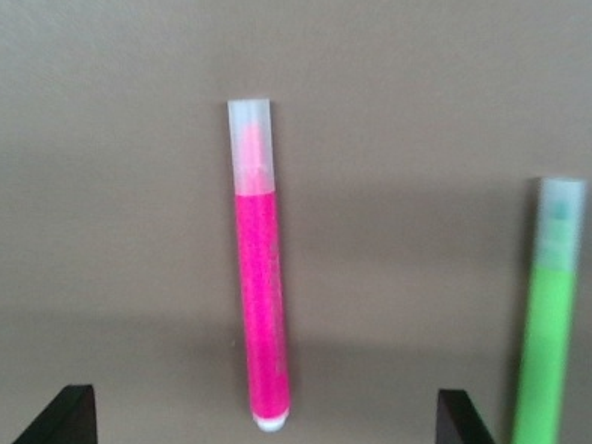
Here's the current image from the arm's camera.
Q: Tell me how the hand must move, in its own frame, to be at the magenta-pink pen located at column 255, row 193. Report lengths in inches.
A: Left 0.4 inches, up 2.1 inches, forward 2.3 inches.
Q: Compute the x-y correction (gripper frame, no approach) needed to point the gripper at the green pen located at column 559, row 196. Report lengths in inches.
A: Right 4.1 inches, up 2.0 inches.
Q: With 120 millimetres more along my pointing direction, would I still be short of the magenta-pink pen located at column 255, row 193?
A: No.
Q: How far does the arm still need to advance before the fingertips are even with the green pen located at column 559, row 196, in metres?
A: 0.059 metres.
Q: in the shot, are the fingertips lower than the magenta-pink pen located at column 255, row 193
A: Yes.
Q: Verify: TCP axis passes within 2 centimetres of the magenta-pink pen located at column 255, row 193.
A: No.
